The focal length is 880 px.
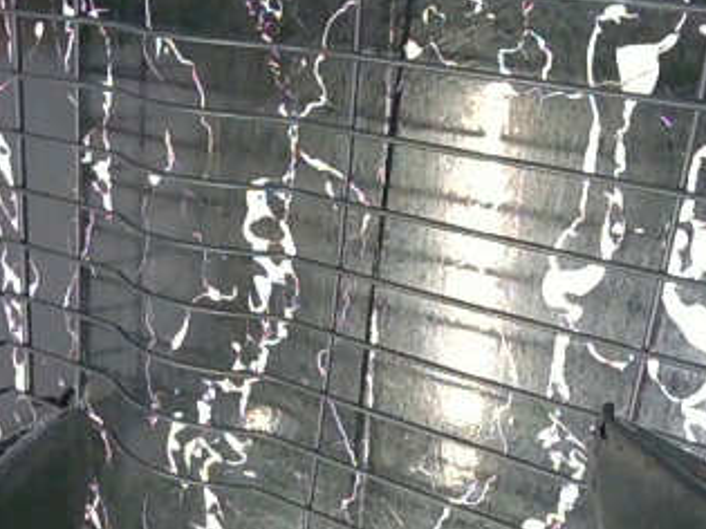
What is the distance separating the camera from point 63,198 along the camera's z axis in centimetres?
42.2

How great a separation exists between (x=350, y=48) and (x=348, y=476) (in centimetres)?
17.8

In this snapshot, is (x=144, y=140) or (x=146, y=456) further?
(x=146, y=456)

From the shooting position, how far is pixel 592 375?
0.314m

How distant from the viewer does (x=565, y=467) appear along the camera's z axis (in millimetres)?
327

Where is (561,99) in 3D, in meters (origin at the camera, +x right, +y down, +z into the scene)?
(0.070, -0.055, 0.301)

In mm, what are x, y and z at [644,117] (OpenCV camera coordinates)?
(95, -47, 289)

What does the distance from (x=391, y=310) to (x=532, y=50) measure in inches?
4.40

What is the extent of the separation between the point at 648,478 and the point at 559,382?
204 mm

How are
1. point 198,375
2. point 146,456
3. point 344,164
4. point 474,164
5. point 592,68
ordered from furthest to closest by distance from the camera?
point 146,456
point 198,375
point 344,164
point 474,164
point 592,68

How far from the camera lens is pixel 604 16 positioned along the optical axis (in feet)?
0.948

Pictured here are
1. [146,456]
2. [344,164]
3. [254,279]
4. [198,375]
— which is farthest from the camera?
[146,456]

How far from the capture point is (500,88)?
31.0cm

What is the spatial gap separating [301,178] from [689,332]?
158 millimetres

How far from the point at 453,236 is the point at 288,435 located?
12.4cm

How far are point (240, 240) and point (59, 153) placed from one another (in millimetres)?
109

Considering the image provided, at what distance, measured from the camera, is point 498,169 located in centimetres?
31.6

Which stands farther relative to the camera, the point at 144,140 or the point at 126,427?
the point at 126,427

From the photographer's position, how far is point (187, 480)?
42.3cm

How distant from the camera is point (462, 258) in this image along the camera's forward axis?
330mm

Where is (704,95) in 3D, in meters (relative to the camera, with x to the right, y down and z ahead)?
(0.110, -0.053, 0.278)

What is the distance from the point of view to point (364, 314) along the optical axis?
0.356m
